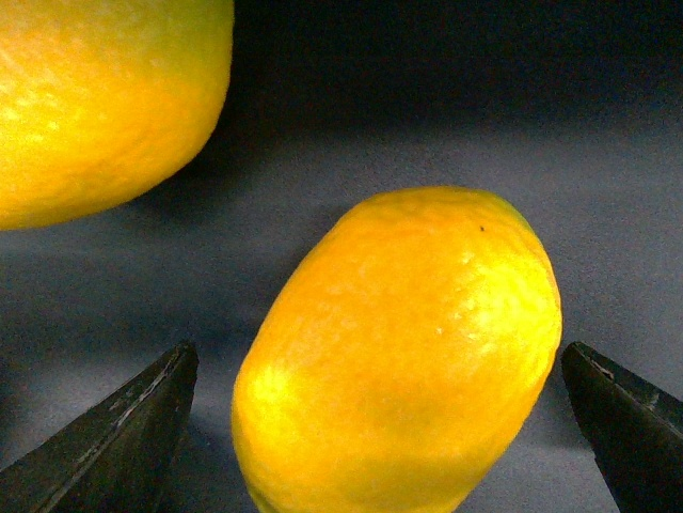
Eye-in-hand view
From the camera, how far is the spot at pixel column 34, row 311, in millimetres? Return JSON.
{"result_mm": 129}

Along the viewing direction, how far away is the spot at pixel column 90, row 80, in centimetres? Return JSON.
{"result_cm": 6.6}

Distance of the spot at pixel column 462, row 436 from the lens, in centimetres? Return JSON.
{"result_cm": 7.1}

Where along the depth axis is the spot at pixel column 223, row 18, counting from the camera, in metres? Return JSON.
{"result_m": 0.082}

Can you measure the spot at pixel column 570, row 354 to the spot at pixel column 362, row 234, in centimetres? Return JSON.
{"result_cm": 6.2}

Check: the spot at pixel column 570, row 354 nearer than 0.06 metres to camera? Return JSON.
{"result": false}

